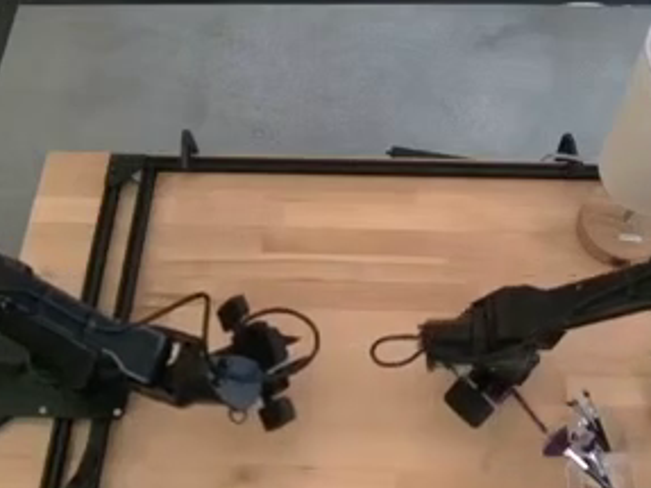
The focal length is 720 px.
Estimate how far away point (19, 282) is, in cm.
71.6
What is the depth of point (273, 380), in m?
0.947
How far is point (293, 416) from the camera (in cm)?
93.5
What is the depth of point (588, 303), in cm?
75.1
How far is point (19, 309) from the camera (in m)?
0.719
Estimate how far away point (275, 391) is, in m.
0.946
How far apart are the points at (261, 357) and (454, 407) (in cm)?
26.3
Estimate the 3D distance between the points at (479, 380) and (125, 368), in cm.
45.1
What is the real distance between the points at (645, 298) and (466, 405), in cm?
32.5
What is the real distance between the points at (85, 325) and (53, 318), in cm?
3.6
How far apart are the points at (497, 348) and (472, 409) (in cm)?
17.2
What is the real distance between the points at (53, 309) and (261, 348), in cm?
24.9
